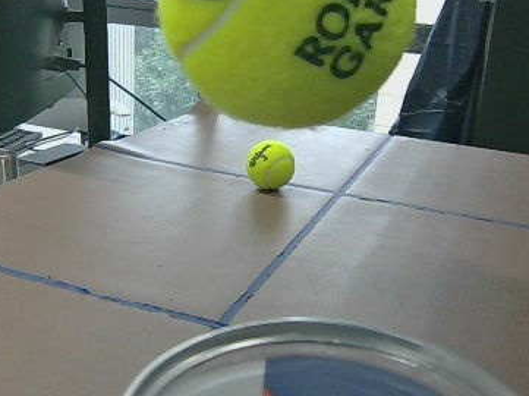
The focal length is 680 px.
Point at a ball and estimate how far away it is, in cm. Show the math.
Pixel: (268, 165)
Opposite edges: (246, 164), (295, 164)
Apparent span = 295 − 246 = 49 px
Real span ≈ 6.6 cm
Distance = focal length × real span / apparent span = 680 × 6.6 / 49 = 91.6 cm
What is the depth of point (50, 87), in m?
1.178
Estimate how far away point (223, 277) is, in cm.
67.3
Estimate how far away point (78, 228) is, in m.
0.768
